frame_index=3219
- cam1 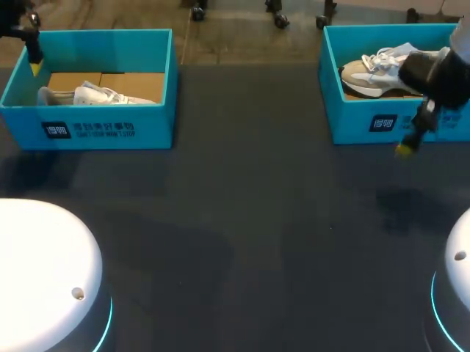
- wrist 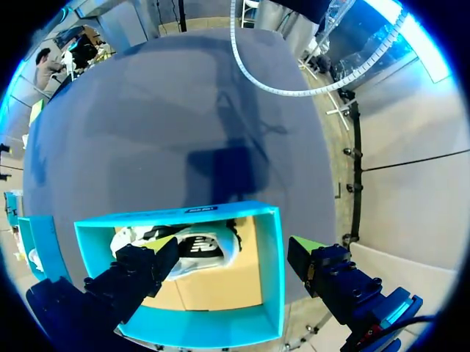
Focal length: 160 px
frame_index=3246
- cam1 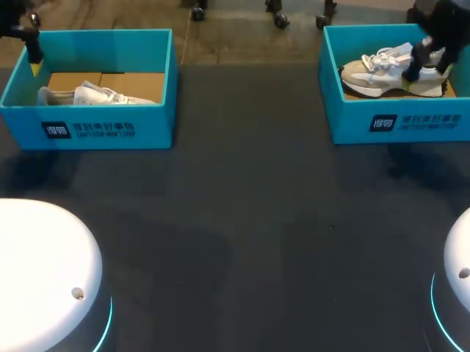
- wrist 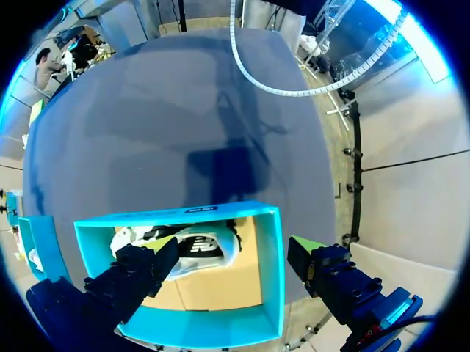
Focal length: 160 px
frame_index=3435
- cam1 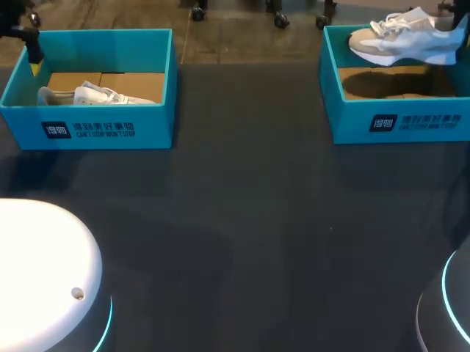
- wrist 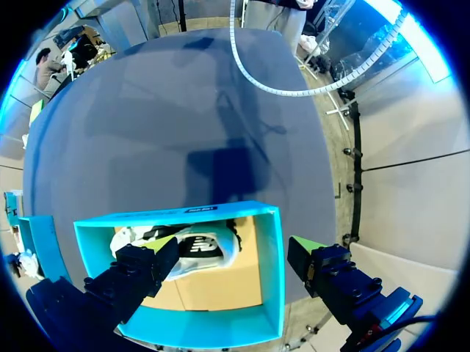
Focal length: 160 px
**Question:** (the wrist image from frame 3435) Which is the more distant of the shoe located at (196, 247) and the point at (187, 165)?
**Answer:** the point at (187, 165)

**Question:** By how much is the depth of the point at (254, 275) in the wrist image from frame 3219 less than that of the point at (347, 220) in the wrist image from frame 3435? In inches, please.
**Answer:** 34.6 inches

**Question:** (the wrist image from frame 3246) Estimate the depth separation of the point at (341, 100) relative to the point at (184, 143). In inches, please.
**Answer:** ~38.7 inches

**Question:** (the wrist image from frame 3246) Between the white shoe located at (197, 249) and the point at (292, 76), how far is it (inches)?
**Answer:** ~21.0 inches

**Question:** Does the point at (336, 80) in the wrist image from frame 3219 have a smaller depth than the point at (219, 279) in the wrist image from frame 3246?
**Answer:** no

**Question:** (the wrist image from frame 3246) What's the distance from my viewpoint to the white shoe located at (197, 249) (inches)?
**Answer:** ~10.4 inches

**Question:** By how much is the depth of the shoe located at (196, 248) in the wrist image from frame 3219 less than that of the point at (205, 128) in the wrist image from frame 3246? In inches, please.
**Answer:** 3.2 inches

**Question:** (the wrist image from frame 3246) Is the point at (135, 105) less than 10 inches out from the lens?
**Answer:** no

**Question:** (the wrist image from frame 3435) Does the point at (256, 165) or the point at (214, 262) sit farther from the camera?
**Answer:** the point at (256, 165)

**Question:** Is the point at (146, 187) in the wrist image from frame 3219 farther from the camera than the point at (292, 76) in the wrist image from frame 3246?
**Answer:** no

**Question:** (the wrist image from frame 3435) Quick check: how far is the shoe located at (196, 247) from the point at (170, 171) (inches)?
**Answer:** ~6.9 inches

